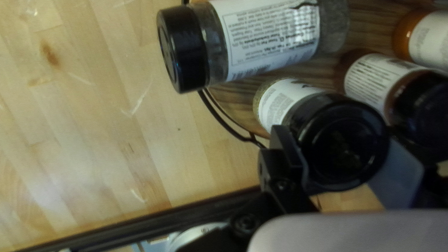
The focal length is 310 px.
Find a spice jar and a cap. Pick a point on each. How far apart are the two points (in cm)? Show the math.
Spice jar: pixel (237, 36), depth ≈ 18.8 cm
Cap: pixel (180, 37), depth ≈ 18.1 cm
Offset across the image ≈ 3.4 cm
Depth offset = 18.8 − 18.1 = 0.7 cm
Straight-line distance = √(offset across the image² + depth offset²) = √(3.4² + 0.7²) = 3.5 cm
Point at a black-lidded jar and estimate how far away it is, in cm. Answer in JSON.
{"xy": [336, 124], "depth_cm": 14.1}
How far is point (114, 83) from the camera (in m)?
0.294
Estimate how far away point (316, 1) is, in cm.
19.7
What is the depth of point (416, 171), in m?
0.120
